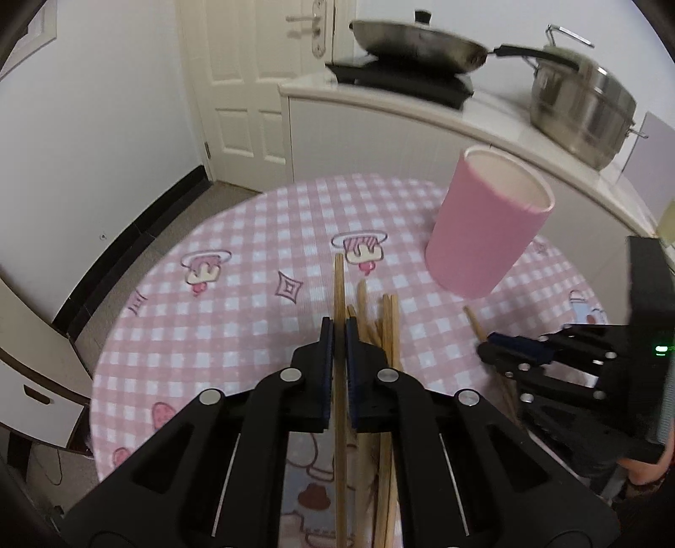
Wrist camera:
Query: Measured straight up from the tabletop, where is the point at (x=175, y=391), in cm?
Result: 0.0 cm
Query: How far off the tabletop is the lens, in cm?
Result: 18.4 cm
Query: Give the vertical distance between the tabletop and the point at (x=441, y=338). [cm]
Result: 0.0 cm
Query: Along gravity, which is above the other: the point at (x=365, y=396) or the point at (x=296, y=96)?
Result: the point at (x=365, y=396)
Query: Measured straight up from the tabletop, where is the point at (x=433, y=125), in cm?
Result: 4.4 cm
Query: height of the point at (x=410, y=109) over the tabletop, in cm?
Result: 6.0 cm
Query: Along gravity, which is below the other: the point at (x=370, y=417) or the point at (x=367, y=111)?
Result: the point at (x=367, y=111)
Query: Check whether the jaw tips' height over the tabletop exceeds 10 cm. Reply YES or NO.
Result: NO
